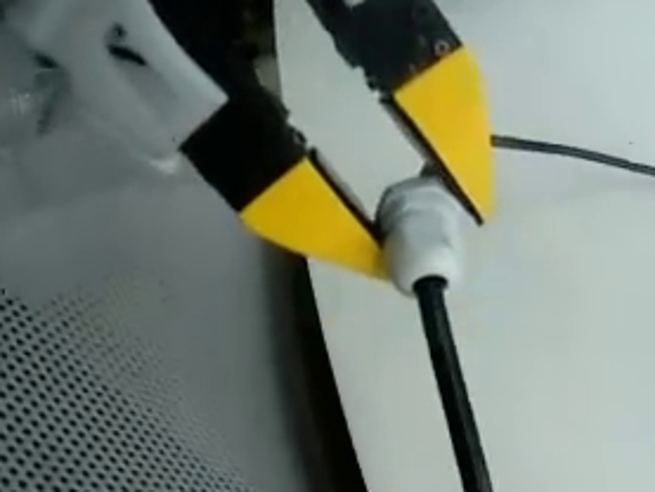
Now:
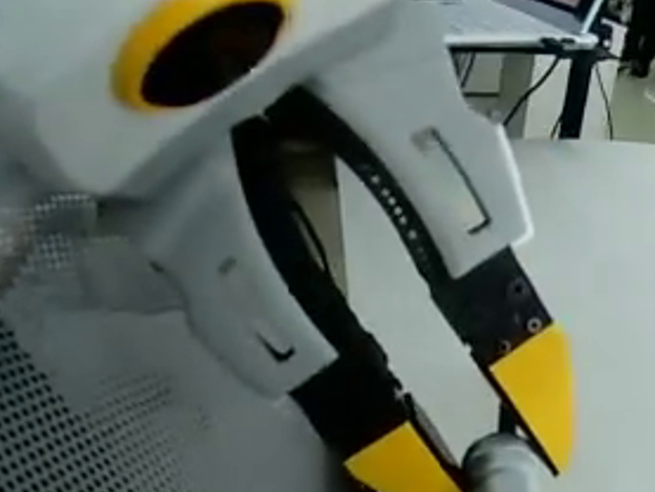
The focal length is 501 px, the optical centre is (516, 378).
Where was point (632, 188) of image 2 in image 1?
[594, 11]
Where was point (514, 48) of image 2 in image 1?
out of view
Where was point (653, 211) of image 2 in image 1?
[617, 32]
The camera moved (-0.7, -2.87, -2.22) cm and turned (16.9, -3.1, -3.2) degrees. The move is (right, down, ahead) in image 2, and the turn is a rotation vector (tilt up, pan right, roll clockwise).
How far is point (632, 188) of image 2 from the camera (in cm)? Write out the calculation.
In image 1: (594, 11)
Lens distortion: too large to triangulate
Depth by eye ≈ 53.8 cm
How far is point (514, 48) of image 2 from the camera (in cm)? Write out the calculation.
In image 1: out of view, so can't triangulate
Depth by eye ≈ 46.5 cm
